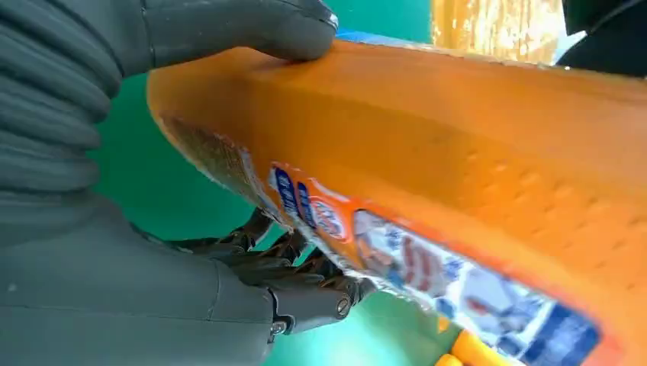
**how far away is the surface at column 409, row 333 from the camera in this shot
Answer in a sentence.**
The distance between the lens and the surface at column 409, row 333 is 20.7 in.

